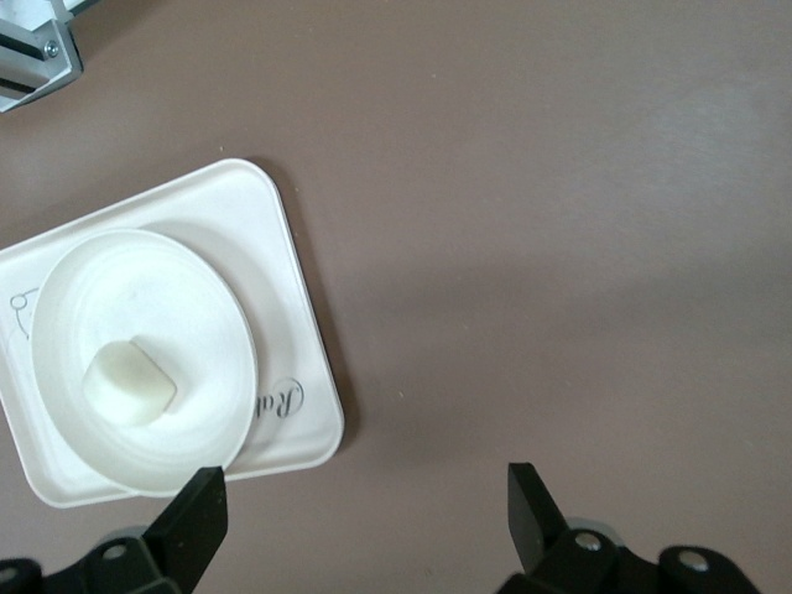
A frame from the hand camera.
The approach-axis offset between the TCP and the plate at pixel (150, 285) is 8.3 inches.
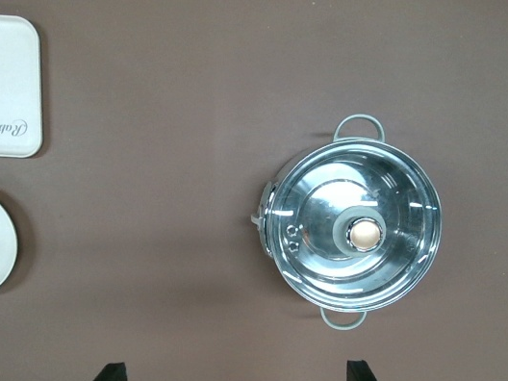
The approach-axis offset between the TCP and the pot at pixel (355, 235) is 11.9 inches.
